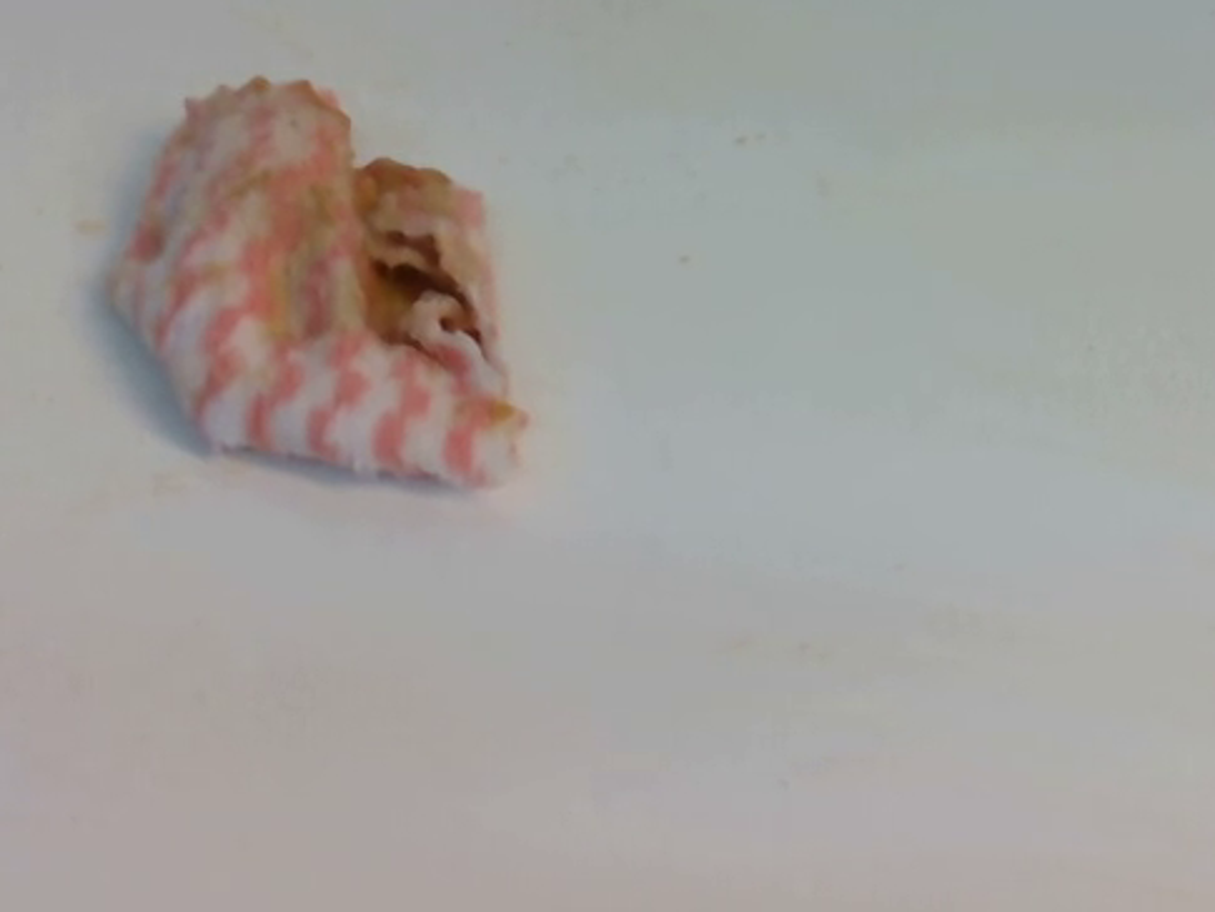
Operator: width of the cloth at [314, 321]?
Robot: about 9.0 centimeters
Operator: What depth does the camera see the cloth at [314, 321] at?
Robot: about 33.6 centimeters
